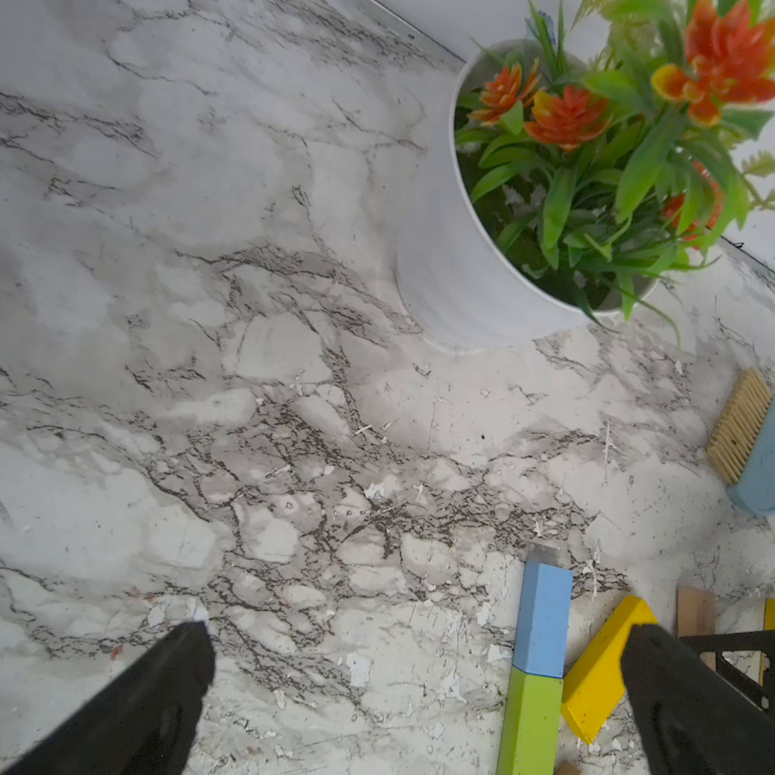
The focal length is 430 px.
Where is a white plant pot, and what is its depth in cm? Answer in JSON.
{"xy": [475, 305], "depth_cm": 21.4}
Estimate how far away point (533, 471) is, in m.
0.309
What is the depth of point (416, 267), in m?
0.240
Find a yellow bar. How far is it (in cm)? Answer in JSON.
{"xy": [595, 676], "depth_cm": 28.2}
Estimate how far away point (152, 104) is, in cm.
24.7
